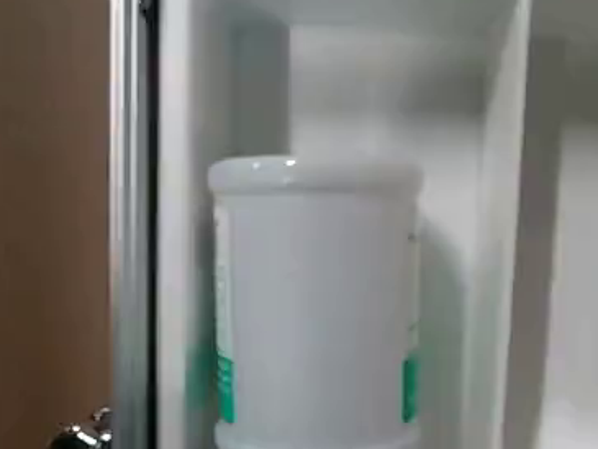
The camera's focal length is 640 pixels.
Relative to the camera, the spot at (459, 38) sits at a depth of 15.8 centimeters.
The z-distance from the camera to the hydrogen peroxide at (313, 325) is 11.8 centimeters.
The distance from the camera to the spot at (189, 236) is 13.3 centimeters.
Looking through the camera, the spot at (530, 161) is about 15.8 centimeters away.
The camera is separated from the spot at (171, 149) by 13.2 centimeters.
As far as I can tell, the spot at (246, 444) is 12.2 centimeters from the camera.
The scene depth at the spot at (164, 430) is 13.1 centimeters.
The estimated depth of the spot at (336, 361) from the camera is 11.8 centimeters.
